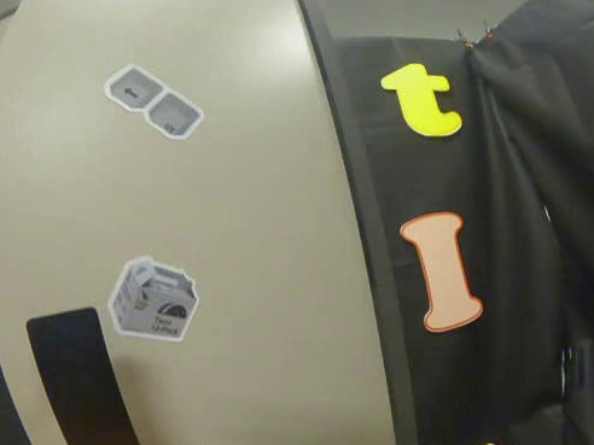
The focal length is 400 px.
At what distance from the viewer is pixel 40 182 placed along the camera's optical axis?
211mm

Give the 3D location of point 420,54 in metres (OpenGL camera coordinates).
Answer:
(0.368, 0.614, -1.055)

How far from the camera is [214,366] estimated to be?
22.3 cm

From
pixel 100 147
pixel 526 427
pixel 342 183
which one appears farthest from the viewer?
pixel 526 427

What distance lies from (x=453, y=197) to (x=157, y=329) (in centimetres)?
85.8

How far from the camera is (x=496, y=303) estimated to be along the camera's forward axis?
0.857 metres

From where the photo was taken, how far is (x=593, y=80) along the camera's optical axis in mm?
621

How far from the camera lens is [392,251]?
2.782ft

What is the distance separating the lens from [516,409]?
761 millimetres

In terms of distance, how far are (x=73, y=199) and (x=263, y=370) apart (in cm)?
17.9

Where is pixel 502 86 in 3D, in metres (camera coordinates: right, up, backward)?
(0.578, 0.484, -0.943)

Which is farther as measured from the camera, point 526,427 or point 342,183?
point 526,427

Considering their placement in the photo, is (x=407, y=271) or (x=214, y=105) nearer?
(x=214, y=105)

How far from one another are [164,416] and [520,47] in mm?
1201

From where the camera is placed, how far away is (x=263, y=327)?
9.38 inches

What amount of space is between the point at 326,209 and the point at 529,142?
2.922 ft

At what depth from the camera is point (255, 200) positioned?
0.838ft

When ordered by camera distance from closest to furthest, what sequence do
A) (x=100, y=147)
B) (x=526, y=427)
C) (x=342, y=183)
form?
(x=100, y=147) < (x=342, y=183) < (x=526, y=427)

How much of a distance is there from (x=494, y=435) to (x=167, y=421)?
37.45 inches

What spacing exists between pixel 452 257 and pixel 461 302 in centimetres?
12.5

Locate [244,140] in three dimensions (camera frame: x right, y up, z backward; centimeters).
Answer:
(-3.6, 6.6, -26.3)

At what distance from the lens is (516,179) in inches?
36.44

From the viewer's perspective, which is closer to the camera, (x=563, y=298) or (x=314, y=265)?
(x=314, y=265)
